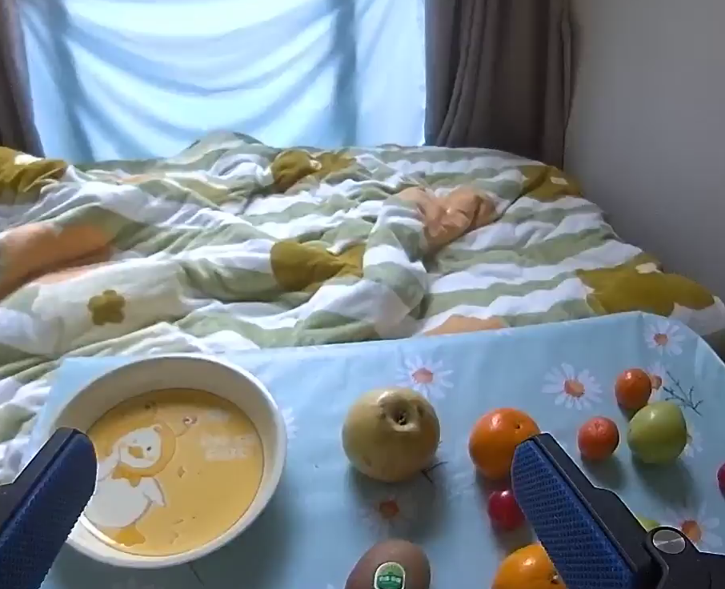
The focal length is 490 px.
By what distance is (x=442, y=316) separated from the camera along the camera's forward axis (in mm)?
794

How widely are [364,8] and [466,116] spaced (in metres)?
0.47

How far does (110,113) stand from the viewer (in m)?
1.39

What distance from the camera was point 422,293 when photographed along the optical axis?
0.82 meters

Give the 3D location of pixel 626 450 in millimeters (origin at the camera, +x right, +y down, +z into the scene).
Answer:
(234, 133, 372)

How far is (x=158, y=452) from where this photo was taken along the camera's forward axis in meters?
0.35

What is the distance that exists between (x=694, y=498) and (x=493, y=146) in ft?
4.53

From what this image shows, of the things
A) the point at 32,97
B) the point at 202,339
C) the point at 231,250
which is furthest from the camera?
the point at 32,97

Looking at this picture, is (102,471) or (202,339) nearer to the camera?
(102,471)

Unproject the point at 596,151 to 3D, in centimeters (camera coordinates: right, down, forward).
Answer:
(68.0, -40.2, 126.3)

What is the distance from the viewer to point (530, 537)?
31.4cm

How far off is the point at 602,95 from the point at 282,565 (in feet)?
4.45

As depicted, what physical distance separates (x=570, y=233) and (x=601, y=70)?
0.57m

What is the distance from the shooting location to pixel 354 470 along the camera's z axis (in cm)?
36.2

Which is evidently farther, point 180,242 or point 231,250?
point 180,242

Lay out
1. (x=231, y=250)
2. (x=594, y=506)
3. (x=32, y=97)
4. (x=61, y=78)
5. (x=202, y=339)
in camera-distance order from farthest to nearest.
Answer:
(x=61, y=78) → (x=32, y=97) → (x=231, y=250) → (x=202, y=339) → (x=594, y=506)

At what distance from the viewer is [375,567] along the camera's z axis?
0.872 ft

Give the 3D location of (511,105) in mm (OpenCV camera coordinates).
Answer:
(491, -601, 1458)

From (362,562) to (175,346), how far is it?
0.49 metres

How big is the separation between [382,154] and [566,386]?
1010mm

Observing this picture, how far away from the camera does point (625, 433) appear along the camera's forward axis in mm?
386

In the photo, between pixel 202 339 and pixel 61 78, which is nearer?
pixel 202 339

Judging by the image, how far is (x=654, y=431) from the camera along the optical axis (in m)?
0.34
